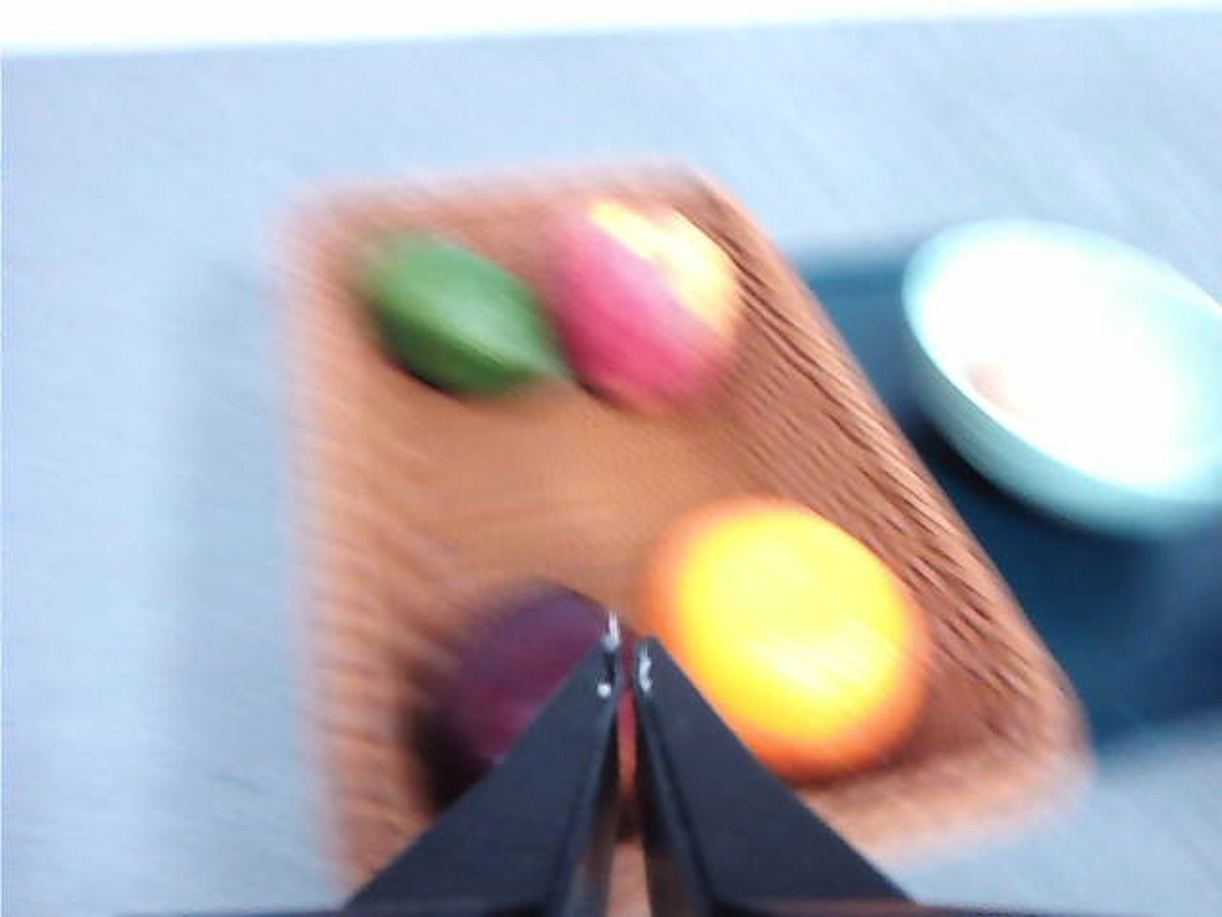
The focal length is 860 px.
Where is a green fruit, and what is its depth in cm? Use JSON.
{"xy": [459, 316], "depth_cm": 34.2}
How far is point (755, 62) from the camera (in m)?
0.671
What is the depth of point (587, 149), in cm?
56.4
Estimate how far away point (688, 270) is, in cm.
33.8
